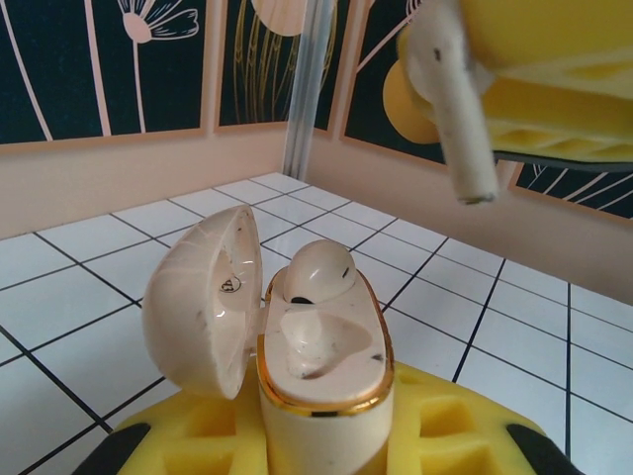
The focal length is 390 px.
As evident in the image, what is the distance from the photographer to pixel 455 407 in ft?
0.228

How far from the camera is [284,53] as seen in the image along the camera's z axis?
2.488 ft

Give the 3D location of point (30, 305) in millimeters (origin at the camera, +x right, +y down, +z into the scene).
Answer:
(-270, 62, 367)

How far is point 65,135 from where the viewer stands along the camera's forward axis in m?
0.472

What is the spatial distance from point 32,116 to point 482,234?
714mm

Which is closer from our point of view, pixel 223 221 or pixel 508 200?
pixel 223 221

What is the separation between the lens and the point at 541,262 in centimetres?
69.5

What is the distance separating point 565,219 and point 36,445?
752mm

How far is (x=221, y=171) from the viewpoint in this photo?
729 millimetres

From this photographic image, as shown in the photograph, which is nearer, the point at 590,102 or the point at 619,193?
the point at 590,102

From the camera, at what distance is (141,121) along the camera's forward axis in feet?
1.815

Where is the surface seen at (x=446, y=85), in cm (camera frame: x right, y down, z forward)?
(1.8, -2.1, 5.3)

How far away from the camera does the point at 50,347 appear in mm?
326

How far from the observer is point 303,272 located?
8.1 centimetres

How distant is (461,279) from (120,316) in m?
0.447

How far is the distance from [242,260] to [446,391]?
50mm

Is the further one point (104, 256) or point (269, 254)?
point (269, 254)

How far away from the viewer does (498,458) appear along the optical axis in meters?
0.055

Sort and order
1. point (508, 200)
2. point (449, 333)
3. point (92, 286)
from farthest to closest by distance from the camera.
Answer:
point (508, 200), point (449, 333), point (92, 286)

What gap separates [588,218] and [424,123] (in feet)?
1.060

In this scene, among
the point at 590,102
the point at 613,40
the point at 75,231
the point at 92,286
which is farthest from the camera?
the point at 75,231

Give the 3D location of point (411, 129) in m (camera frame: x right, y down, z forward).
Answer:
(0.189, -0.214, 0.756)
